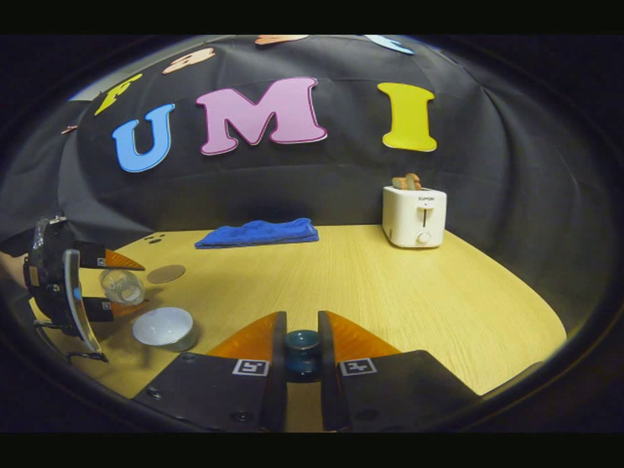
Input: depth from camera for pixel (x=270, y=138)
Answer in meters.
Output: 0.534 m
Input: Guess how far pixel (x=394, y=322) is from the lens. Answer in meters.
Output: 0.238 m
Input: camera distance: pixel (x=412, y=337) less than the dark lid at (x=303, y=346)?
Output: no
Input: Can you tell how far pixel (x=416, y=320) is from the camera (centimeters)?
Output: 23.4 cm
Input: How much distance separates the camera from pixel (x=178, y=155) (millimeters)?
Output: 544 mm
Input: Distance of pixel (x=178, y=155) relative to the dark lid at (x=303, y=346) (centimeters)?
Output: 73.0 cm
